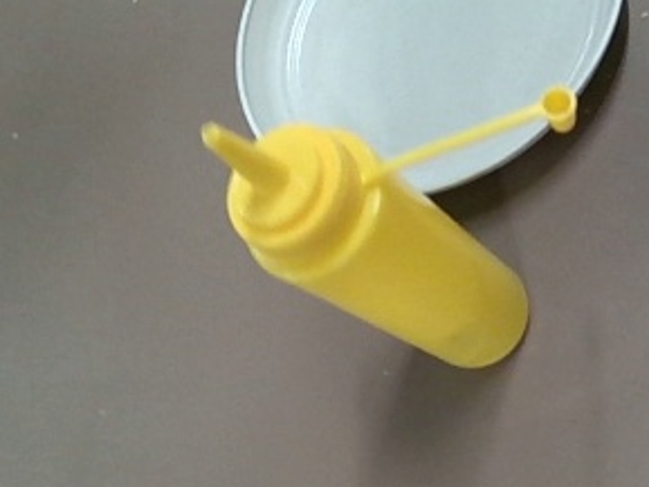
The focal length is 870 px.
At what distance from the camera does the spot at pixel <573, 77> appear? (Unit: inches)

14.1

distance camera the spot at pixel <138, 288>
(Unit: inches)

18.4

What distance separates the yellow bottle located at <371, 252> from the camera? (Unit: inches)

10.0

